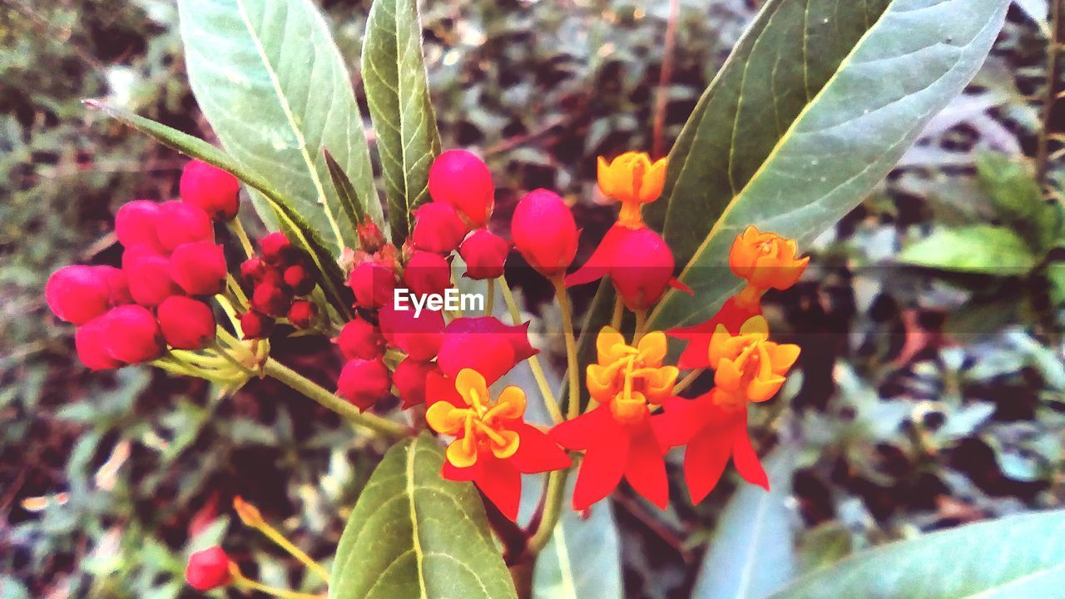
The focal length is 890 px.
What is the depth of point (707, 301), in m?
0.084
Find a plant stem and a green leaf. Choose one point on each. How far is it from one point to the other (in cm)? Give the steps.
Plant stem: pixel (334, 401), depth ≈ 7.7 cm
Green leaf: pixel (258, 185), depth ≈ 6.4 cm
Difference across the image ≈ 1.7 cm
Depth difference = 7.7 - 6.4 = 1.3 cm
Total distance = sqrt(difference across the image^2 + depth difference^2) = sqrt(1.7^2 + 1.3^2) = 2.1 cm
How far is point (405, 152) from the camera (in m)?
0.078
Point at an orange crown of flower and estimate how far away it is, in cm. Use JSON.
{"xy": [478, 420], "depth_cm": 6.7}
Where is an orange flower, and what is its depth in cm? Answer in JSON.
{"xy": [750, 360], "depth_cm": 7.0}
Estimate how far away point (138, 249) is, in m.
0.071
